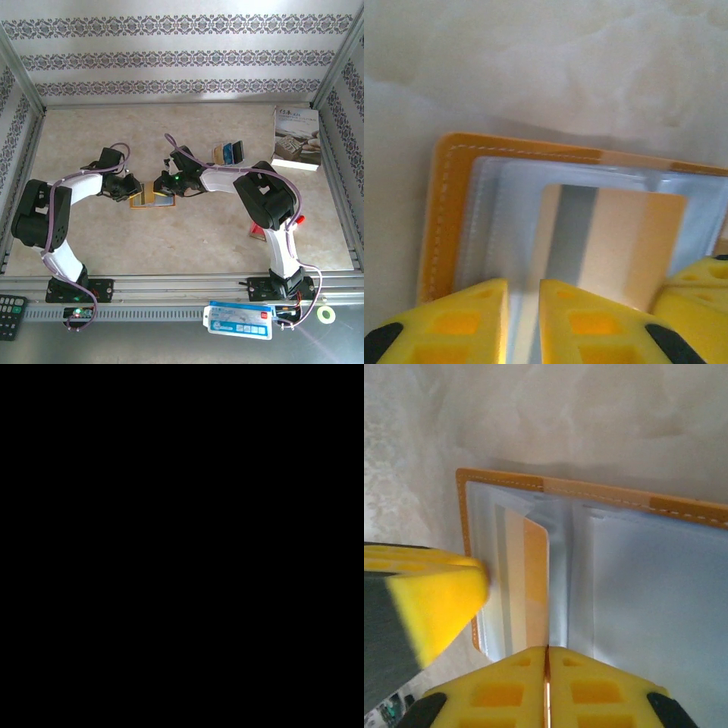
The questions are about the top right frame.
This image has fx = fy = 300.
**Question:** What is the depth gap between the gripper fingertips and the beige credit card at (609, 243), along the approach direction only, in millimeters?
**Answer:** About 24 mm.

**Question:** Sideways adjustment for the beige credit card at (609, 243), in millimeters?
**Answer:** Right by 33 mm.

